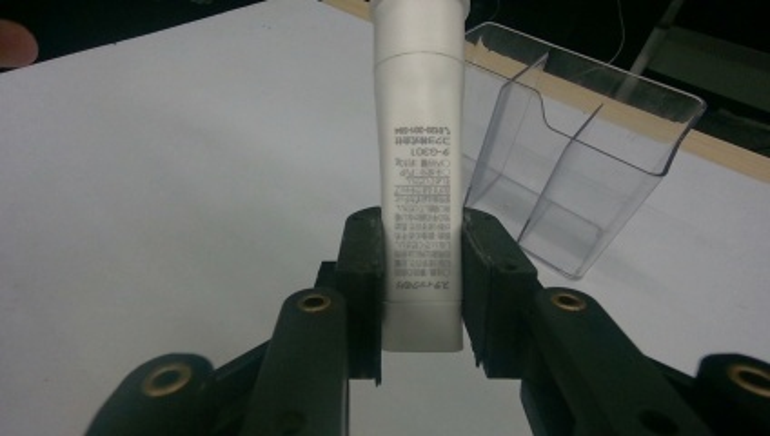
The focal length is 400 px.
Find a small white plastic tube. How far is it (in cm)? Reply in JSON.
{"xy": [418, 24], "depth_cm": 8.2}
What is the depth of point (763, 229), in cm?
28.3
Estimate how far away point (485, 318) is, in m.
0.07
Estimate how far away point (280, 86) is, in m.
0.36
